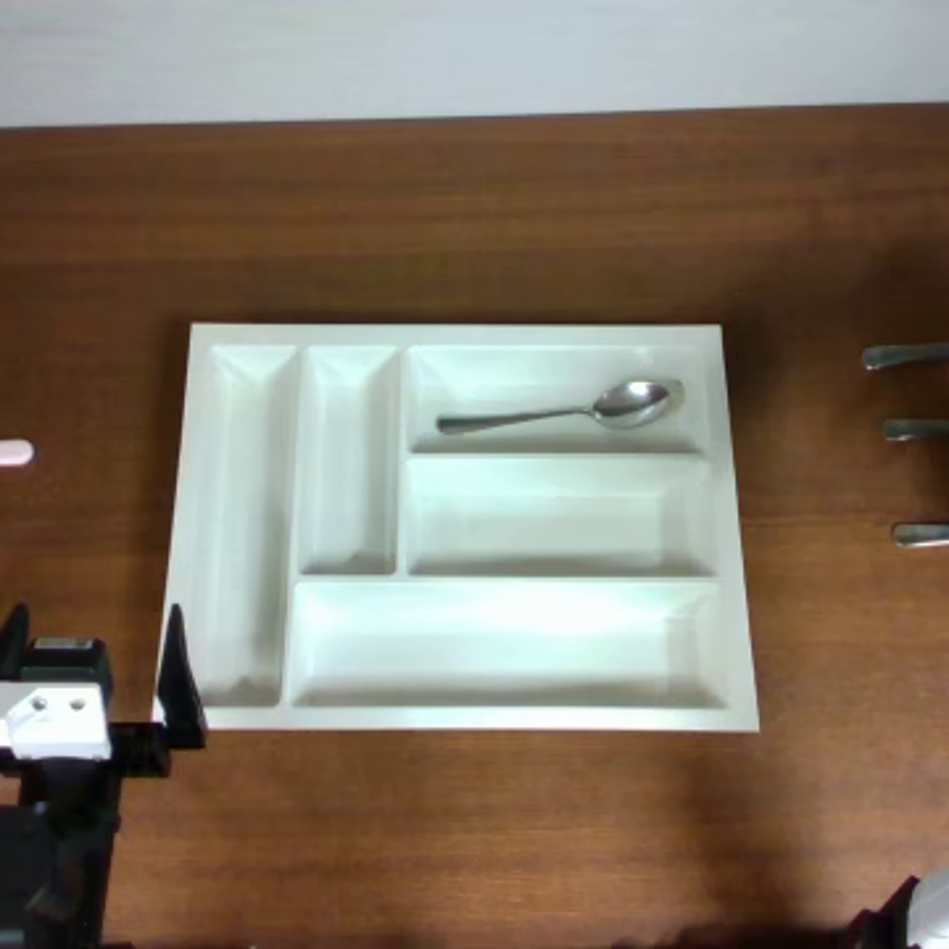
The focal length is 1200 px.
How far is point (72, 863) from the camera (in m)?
0.617
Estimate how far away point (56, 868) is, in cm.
59.3
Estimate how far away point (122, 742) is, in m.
0.687
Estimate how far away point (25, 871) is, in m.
0.584
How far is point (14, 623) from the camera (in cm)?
74.5
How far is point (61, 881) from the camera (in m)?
0.602
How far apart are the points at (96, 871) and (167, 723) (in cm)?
9.3
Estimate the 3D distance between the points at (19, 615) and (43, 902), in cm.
21.6
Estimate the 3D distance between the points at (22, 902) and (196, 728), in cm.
16.9
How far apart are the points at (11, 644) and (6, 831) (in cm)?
18.4
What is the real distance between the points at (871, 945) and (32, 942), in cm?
47.0
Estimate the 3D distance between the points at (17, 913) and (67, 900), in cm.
4.3
